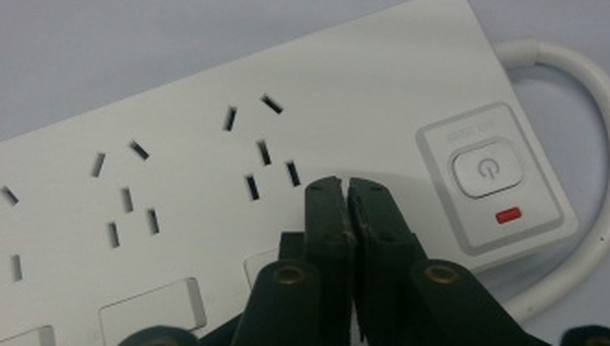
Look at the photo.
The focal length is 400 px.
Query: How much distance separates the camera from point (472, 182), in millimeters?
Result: ~111 millimeters
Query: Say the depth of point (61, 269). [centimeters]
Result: ~11.8 centimeters
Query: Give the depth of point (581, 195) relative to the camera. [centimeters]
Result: ~13.2 centimeters
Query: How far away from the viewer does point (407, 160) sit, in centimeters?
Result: ~11.5 centimeters
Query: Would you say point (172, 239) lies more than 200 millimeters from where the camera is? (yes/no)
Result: No
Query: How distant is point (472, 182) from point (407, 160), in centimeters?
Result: ~1.9 centimeters
